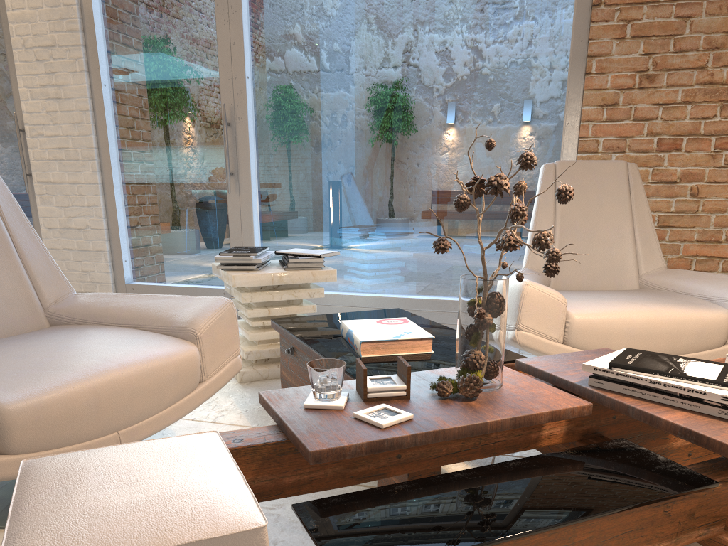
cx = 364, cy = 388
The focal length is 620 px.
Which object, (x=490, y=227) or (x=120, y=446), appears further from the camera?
(x=490, y=227)

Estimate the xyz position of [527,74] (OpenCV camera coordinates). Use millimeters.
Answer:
(865, -1665, 3285)

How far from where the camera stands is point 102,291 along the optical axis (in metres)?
4.35

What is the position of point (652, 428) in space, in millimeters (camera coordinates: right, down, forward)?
(825, 114, 1774)

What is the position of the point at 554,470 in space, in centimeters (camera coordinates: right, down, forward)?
(39, 17, 127)

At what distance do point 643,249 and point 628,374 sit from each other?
169cm

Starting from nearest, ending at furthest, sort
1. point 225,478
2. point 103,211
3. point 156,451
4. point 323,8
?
point 225,478 → point 156,451 → point 323,8 → point 103,211

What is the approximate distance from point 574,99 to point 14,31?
11.4ft

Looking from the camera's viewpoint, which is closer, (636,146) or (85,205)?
(636,146)

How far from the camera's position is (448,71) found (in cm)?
339

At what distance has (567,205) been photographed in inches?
115

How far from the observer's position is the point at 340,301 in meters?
3.90

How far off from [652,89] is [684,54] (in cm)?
19

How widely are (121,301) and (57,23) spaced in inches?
113

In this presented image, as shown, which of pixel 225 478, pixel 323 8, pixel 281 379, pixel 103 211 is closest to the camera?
pixel 225 478

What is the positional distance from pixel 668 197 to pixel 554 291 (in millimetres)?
1359

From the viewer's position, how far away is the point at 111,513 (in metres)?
0.90

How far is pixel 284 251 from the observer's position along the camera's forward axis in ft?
9.86

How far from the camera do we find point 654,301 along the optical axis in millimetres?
2434

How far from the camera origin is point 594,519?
112cm

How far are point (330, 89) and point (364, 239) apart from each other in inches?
34.4

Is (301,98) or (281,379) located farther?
(301,98)

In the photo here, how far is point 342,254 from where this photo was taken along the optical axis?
3869 millimetres
